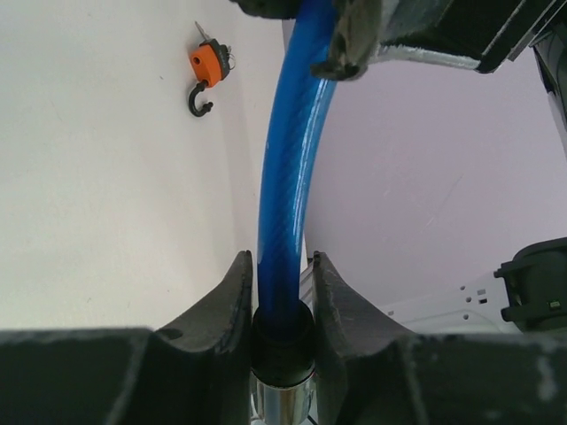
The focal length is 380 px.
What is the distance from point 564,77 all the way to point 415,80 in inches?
22.36

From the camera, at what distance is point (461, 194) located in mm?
714

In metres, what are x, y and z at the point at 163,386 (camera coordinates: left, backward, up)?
(0.014, -0.046, -0.021)

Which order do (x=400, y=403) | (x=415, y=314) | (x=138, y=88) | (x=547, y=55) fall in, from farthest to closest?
1. (x=415, y=314)
2. (x=138, y=88)
3. (x=547, y=55)
4. (x=400, y=403)

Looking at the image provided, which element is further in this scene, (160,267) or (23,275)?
(160,267)

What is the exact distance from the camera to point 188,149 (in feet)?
1.391

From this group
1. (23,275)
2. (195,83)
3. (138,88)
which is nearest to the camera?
(23,275)

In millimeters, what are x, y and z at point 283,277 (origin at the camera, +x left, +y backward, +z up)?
(0, -96, -16)

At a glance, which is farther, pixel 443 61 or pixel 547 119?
pixel 547 119

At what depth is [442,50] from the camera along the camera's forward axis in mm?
97

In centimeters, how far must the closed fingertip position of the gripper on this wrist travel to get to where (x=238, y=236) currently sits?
37.5

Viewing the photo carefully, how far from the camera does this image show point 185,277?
15.93 inches

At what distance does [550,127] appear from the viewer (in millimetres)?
647

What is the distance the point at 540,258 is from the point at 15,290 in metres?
0.417

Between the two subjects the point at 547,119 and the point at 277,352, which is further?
the point at 547,119

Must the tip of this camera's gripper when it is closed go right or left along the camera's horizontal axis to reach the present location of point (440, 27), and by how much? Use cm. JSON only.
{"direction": "right", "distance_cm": 3.9}

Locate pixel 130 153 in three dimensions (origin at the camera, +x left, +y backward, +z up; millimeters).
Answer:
(136, -341, 53)

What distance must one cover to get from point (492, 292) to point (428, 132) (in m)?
0.424

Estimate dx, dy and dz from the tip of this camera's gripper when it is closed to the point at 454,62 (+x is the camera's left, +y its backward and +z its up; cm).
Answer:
(-4.6, 4.6, 6.0)

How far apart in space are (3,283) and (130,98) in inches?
7.37

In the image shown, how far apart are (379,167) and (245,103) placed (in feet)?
1.061

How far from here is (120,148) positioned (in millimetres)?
330

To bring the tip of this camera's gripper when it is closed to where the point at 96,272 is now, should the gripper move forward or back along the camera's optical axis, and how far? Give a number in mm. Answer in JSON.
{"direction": "forward", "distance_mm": 149}

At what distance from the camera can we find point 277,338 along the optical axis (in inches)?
4.17

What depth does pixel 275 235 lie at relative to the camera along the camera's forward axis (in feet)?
0.297

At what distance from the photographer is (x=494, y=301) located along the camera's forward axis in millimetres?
362

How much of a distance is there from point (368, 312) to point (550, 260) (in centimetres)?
33.3
